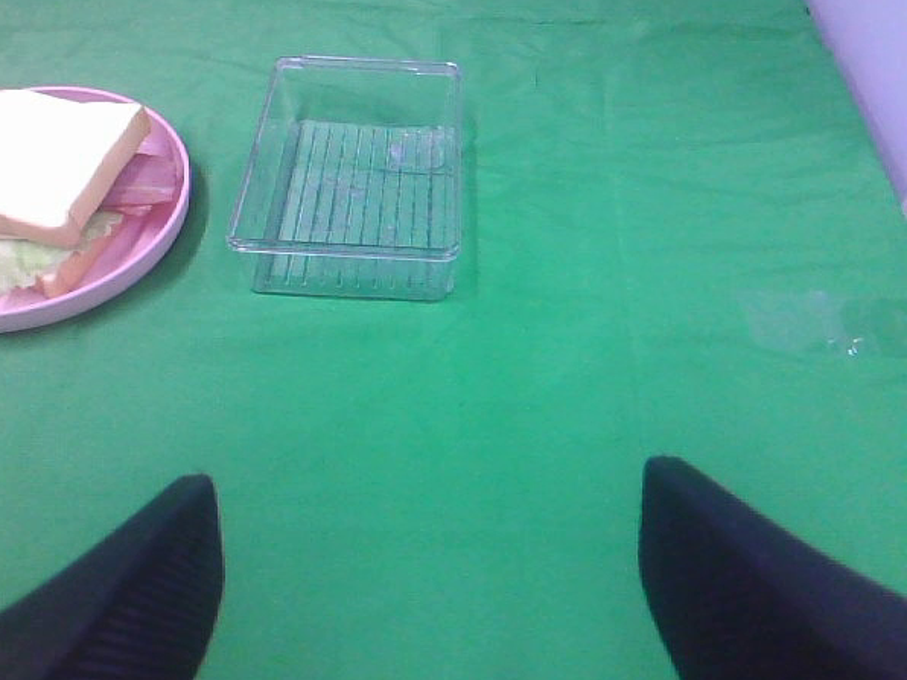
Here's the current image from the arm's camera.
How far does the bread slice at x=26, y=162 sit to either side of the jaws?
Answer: Left 0.218 m.
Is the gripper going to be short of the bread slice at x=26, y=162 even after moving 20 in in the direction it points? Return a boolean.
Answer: False
